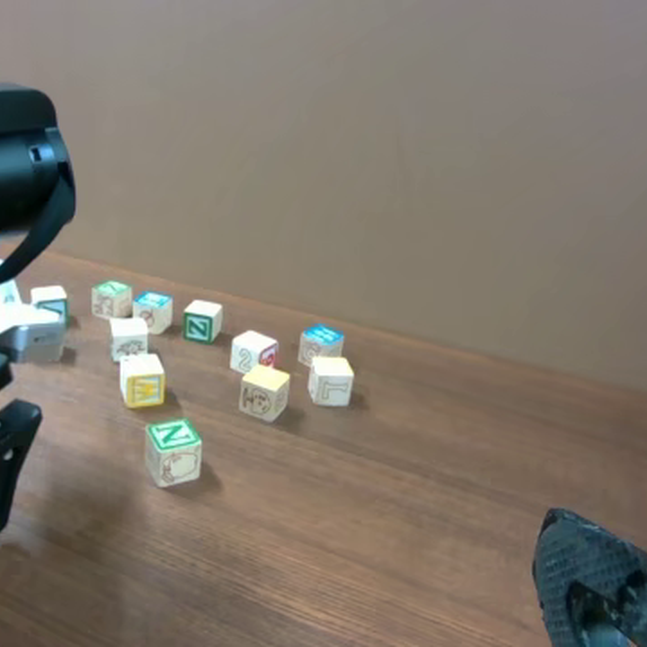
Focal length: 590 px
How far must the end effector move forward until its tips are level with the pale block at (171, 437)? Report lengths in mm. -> roughly 241 mm
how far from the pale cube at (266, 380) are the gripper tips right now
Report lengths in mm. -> roughly 365 mm
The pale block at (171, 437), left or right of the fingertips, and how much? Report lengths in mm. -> left by 56 mm
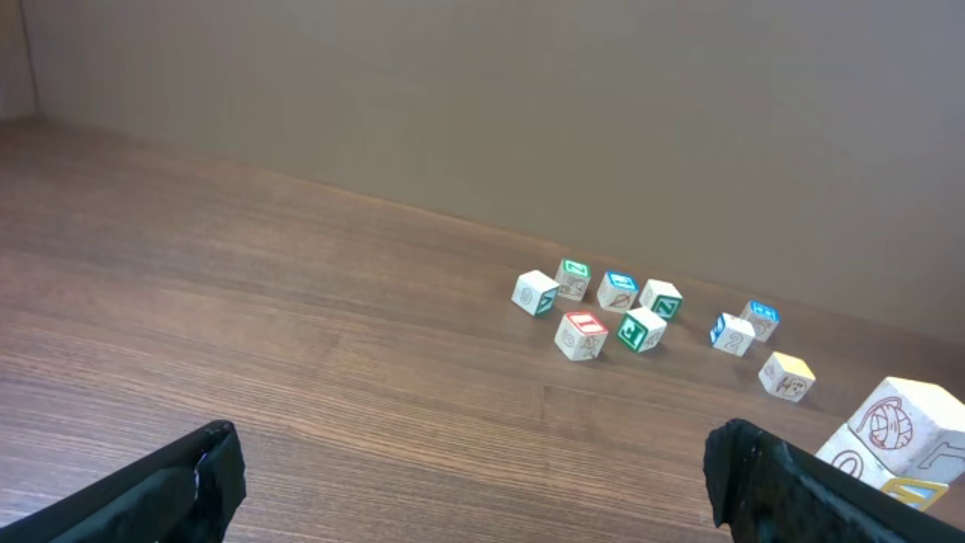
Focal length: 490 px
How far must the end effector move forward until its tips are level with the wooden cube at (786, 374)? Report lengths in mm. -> roughly 288 mm
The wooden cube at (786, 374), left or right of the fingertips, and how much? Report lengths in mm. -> right by 275 mm
